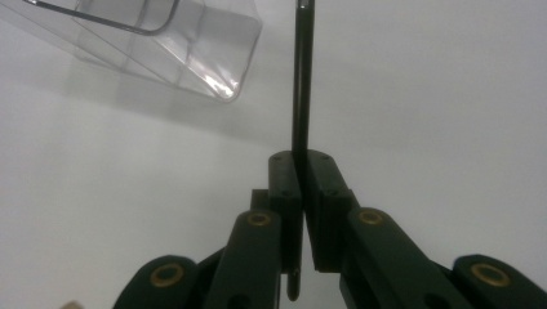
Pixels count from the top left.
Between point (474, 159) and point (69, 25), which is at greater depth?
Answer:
Point (474, 159).
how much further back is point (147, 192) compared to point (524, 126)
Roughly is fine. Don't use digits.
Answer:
Thirty-six millimetres.
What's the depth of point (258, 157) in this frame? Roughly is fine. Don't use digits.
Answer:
One hundred seventy-nine millimetres.
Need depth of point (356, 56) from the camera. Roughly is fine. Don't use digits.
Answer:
One hundred seventy-two millimetres.
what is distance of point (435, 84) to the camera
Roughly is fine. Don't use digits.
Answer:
One hundred sixty-four millimetres.
